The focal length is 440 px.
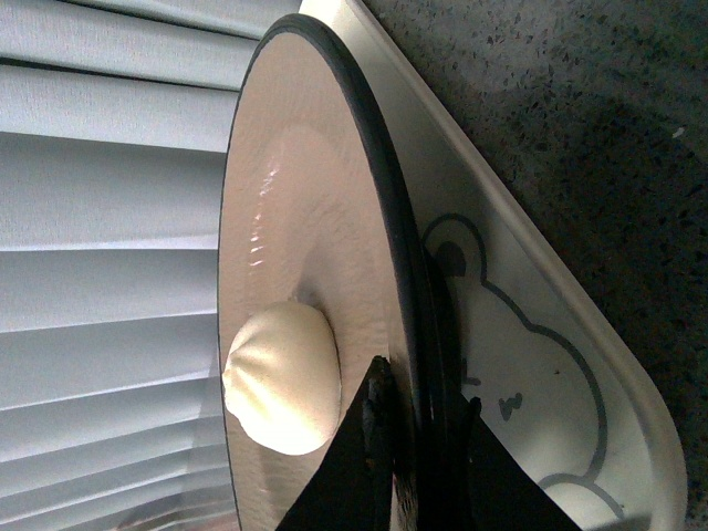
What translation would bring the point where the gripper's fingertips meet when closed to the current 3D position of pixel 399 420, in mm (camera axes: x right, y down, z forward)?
(0, 5, -21)

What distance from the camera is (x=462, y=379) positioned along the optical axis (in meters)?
0.140

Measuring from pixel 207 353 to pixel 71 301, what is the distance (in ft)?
0.692

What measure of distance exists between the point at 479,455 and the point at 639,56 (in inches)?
3.54

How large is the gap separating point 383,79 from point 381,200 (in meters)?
0.122

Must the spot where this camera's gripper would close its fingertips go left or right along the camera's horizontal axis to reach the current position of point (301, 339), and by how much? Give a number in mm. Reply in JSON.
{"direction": "left", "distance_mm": 27}

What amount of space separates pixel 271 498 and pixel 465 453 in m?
0.172

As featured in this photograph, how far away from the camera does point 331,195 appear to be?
15.6 cm

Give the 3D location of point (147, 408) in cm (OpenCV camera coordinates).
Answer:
(-31.0, 20.7, 65.6)

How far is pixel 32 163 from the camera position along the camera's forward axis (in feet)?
1.069

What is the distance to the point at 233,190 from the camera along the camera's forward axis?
0.779 feet

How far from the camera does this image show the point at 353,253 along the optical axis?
0.477ft

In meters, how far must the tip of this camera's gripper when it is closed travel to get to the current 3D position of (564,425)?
0.046

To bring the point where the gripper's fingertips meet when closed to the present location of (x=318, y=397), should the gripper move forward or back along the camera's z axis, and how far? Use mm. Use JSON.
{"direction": "forward", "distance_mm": 52}

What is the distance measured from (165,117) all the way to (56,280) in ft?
0.703

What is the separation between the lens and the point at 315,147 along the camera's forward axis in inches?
6.23

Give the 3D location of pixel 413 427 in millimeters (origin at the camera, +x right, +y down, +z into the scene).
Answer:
(10, 26, 72)

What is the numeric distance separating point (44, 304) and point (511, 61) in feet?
1.495

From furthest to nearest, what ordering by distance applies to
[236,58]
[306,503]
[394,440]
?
[236,58] > [394,440] > [306,503]

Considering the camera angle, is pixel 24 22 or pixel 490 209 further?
pixel 24 22

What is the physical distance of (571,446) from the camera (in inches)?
4.07

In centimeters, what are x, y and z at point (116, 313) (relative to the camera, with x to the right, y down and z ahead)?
(-24.6, 4.4, 45.3)

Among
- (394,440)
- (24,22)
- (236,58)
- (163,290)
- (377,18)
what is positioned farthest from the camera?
(163,290)

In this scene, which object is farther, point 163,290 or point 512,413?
point 163,290

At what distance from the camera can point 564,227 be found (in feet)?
0.366

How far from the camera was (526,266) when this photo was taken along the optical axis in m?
0.117

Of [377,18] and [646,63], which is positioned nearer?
[646,63]
